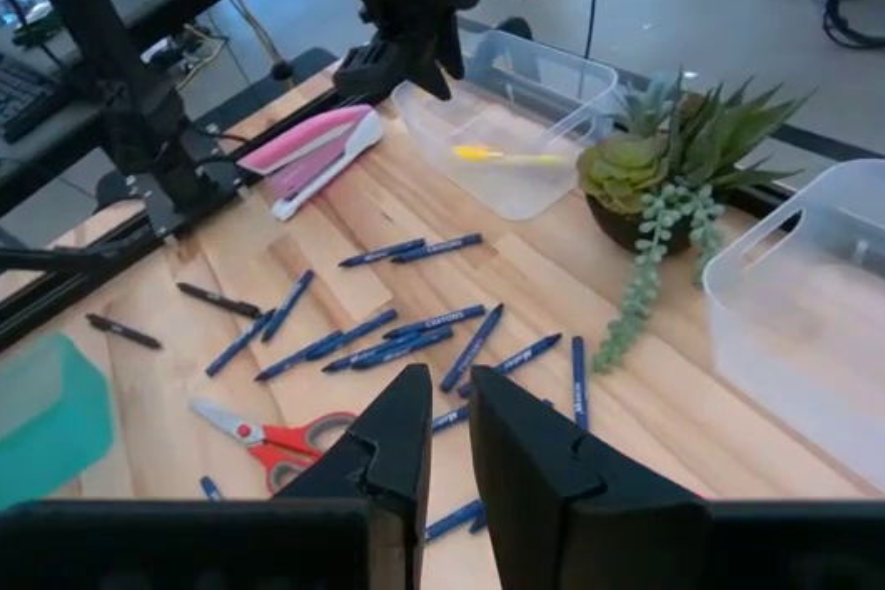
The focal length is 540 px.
For the plant at column 710, row 127 to end up at the slim blue pen at column 491, row 321, does it shift right or left?
Left.
With respect to the picture, does the plant at column 710, row 127 head down or up to reach the slim blue pen at column 491, row 321?
Down.
Would a 180mm forward shift leave the gripper's fingertips beyond the slim blue pen at column 491, row 321?
No.
